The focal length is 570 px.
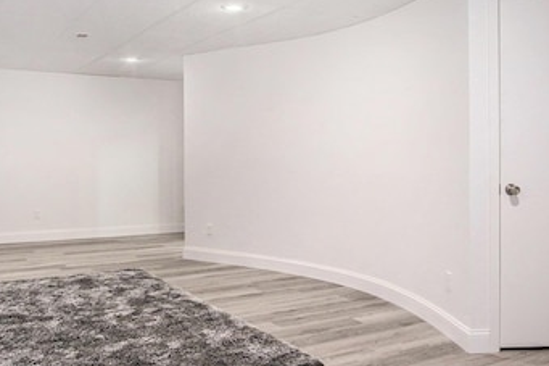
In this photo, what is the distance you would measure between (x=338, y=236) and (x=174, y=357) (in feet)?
7.68

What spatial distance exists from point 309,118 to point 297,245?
1237 mm

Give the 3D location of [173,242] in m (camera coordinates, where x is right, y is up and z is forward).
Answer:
(-1.37, -0.80, 7.59)

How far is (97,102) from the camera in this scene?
7.96 m

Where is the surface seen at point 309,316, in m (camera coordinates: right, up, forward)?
(0.25, -0.96, 4.09)

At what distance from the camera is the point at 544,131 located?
3.43m

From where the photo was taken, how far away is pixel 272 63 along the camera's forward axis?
18.5ft

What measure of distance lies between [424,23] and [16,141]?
5.69 metres

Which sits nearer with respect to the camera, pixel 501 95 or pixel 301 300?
pixel 501 95

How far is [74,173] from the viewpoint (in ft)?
25.8

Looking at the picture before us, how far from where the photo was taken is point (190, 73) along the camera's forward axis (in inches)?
249

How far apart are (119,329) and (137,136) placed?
5.04 meters

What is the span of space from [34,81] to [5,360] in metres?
5.32

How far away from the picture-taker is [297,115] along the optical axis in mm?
5452

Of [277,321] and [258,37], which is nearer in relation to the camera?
[277,321]

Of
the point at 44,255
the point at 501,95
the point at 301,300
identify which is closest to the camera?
the point at 501,95

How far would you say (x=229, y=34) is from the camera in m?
5.26

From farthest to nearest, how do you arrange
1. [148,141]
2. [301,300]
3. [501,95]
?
[148,141], [301,300], [501,95]

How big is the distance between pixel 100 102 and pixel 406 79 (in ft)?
16.7

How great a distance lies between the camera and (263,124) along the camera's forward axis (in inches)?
226

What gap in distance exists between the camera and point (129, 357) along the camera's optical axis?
3152mm

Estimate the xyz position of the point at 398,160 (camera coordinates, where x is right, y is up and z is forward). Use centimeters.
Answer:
(94, 17, 440)
